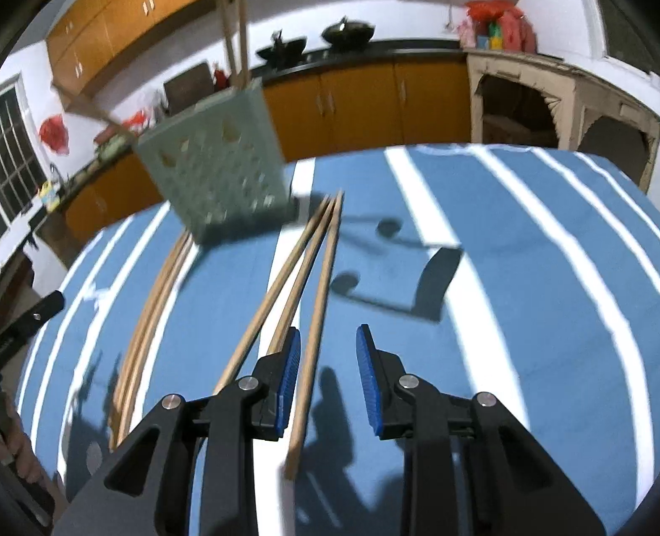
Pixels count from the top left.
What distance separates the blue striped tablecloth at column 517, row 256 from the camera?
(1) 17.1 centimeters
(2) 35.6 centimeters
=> (1)
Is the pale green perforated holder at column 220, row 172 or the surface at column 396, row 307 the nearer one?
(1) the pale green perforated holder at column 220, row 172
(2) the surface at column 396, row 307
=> (2)
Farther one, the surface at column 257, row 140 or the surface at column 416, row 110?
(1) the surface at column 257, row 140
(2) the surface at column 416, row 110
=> (2)
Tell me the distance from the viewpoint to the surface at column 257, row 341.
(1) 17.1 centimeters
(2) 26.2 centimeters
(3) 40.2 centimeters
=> (1)
